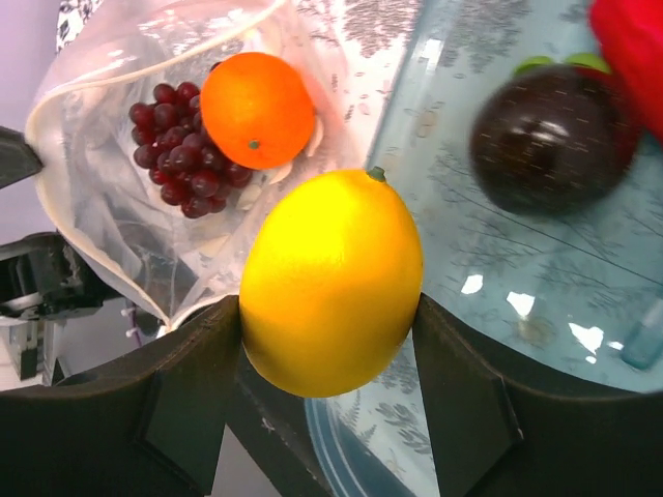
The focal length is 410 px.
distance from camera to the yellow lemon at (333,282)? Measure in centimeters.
In this image, the depth of the yellow lemon at (333,282) is roughly 11.7 cm.
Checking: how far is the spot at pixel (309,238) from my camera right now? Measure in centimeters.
The spot at pixel (309,238) lies at roughly 11.9 cm from the camera.
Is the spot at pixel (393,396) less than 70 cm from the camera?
Yes
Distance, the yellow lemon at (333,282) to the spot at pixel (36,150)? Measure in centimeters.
The yellow lemon at (333,282) and the spot at pixel (36,150) are 14.4 cm apart.
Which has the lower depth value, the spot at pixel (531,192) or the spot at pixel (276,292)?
Between the spot at pixel (531,192) and the spot at pixel (276,292), the lens is nearest to the spot at pixel (276,292).
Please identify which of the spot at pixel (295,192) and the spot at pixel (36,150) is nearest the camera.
Of the two, the spot at pixel (295,192) and the spot at pixel (36,150), the one nearest the camera is the spot at pixel (295,192).
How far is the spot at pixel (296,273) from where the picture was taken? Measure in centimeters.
Seen from the camera, the spot at pixel (296,273) lies at a depth of 11.9 cm.
